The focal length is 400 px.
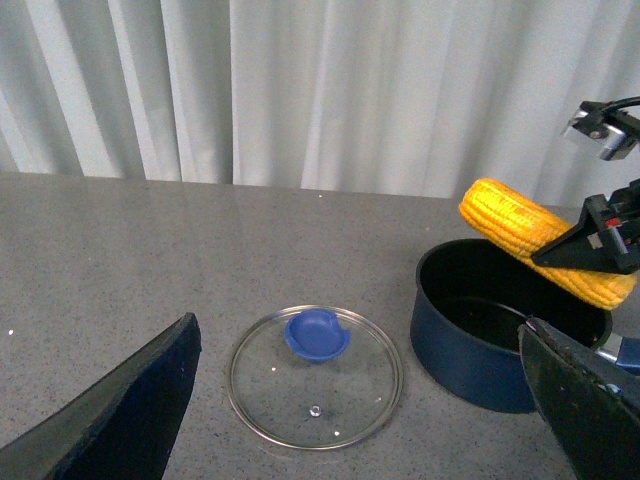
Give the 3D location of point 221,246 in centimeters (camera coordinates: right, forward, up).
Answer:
(-14.2, 57.9, 0.0)

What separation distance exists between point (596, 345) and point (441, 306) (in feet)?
0.550

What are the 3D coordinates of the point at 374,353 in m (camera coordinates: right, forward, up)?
(0.057, 0.410, -0.110)

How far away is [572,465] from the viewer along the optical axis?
0.270ft

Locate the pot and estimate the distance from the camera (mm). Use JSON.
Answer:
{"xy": [469, 349], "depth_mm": 327}

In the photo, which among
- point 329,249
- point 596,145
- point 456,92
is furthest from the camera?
point 456,92

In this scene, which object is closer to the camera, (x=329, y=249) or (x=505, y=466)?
(x=505, y=466)

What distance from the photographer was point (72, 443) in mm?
60

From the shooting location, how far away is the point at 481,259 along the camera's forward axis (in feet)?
1.460

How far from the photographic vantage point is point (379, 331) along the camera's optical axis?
43.3 cm

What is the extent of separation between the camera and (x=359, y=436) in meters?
0.331

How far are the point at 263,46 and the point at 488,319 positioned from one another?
1.652ft

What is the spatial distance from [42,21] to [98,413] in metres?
0.772

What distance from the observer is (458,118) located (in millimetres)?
647

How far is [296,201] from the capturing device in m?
0.709

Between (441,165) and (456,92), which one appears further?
(441,165)

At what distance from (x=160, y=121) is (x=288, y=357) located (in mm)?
502

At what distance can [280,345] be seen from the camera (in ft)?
1.366
